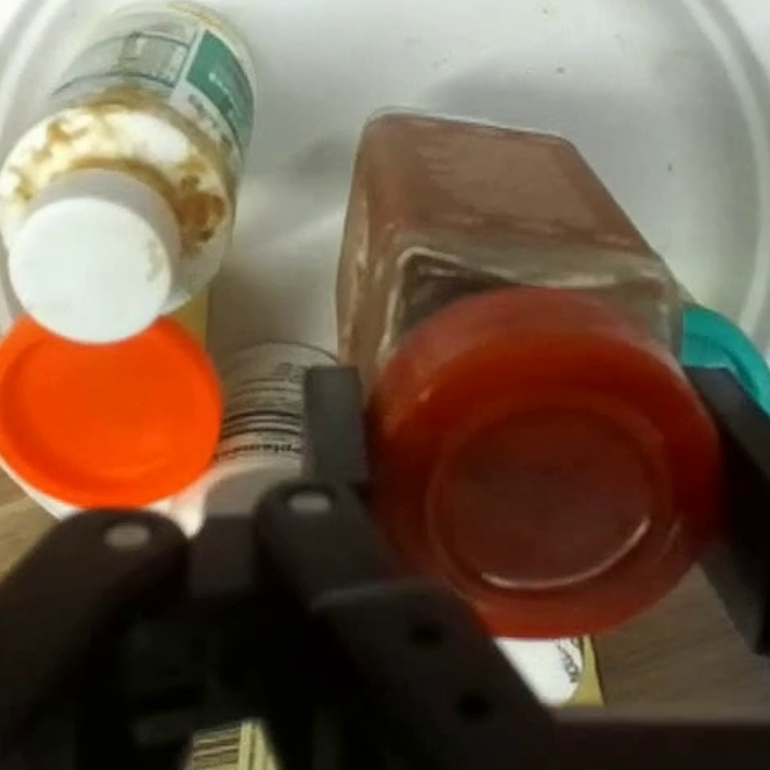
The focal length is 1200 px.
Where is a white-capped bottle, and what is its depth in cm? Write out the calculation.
Location: (120, 174)
Endpoints: (45, 111), (229, 240)
Size in the image = sqrt((229 - 45)**2 + (240 - 111)**2) = 225 px
Real size ~ 3.8 cm
Distance = focal length * real size / size in the image = 1200 * 3.8 / 225 = 20.3 cm
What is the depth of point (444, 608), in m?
0.100
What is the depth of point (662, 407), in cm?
14.4
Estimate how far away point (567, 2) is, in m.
0.263
